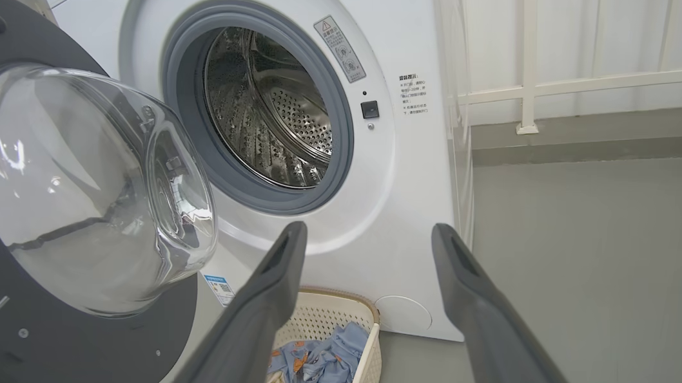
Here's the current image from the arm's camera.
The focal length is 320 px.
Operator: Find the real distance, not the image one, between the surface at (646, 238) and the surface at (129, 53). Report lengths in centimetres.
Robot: 106.5
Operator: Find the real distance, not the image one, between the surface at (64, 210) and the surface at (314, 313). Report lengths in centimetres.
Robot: 45.4
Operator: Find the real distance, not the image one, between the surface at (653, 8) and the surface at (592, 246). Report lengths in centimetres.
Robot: 67.9
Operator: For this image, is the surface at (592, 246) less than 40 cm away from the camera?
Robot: no
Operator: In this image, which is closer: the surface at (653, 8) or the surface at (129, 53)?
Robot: surface at (129, 53)
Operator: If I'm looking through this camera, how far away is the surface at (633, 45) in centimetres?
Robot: 81.6
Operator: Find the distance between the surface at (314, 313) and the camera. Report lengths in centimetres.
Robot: 62.5
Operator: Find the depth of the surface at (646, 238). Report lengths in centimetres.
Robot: 65.7
